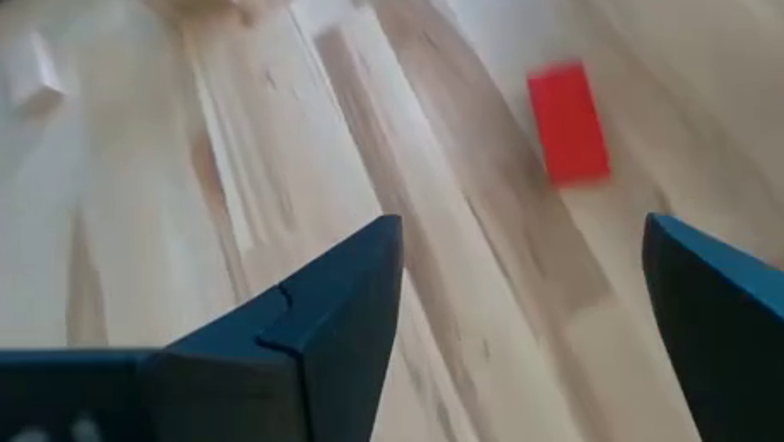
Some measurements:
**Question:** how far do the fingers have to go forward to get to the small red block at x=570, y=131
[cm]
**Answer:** 16.8 centimeters

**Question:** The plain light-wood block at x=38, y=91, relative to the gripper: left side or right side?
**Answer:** left

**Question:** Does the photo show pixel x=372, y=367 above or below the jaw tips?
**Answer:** below

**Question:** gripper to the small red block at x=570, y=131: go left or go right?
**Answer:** right

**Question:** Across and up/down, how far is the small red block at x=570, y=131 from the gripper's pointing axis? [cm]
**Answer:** 3.6 centimeters right, 3.7 centimeters down

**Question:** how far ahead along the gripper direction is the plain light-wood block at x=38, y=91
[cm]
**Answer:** 29.3 centimeters

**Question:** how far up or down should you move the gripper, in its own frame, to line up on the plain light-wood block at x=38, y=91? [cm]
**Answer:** 5.1 centimeters down

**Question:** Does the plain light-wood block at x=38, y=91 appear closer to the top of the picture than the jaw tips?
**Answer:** yes

